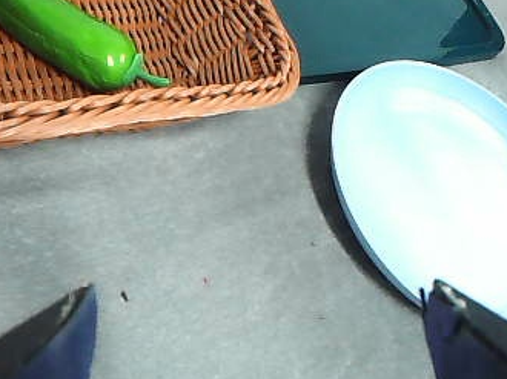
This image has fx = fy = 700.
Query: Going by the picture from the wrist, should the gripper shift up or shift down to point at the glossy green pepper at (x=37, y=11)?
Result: Up.
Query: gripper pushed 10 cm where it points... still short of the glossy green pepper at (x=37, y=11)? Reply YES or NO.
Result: YES.
